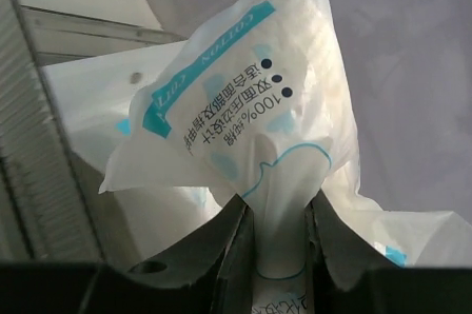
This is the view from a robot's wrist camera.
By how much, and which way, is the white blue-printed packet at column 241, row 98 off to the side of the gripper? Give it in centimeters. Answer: 1.1 cm left
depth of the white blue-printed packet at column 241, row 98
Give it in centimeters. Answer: approx. 12.1 cm
